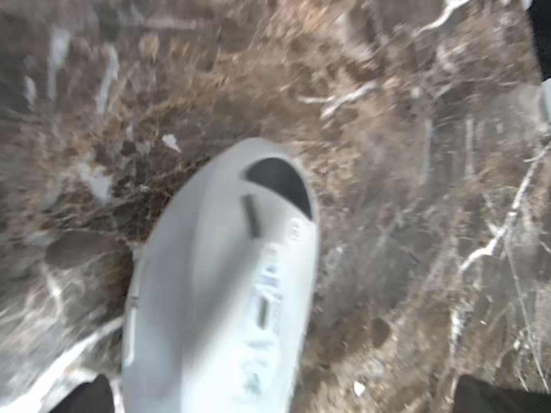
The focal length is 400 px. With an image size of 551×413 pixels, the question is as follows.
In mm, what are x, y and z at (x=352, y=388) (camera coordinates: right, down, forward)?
(41, 90, 218)

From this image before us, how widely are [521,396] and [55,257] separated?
0.595 feet

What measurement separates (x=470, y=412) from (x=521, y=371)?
0.298 meters

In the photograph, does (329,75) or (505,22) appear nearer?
(329,75)

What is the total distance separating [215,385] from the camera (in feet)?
0.362

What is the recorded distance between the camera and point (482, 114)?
0.297m

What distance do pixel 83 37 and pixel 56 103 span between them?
0.080ft

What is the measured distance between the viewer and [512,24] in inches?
12.85

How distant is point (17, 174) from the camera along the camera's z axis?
5.01 inches

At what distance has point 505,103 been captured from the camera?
319mm

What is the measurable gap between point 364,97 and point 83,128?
0.147m

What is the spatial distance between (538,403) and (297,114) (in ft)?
0.488

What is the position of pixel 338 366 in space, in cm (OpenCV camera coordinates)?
(3.3, 7.7, 21.2)

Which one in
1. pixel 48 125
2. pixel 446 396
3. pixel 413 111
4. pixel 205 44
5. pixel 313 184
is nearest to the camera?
pixel 48 125

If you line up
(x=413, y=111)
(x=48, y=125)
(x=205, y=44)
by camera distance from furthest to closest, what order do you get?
(x=413, y=111) > (x=205, y=44) > (x=48, y=125)

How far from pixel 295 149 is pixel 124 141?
0.080 meters

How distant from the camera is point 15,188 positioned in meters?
0.127

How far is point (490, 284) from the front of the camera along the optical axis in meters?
0.304

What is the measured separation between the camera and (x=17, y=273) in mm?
129

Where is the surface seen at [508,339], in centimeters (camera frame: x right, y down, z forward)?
(18.5, 9.8, 32.1)

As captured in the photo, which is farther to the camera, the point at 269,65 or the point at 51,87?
the point at 269,65

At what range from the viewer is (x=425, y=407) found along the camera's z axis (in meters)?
0.256

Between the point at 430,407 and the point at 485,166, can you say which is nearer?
the point at 430,407
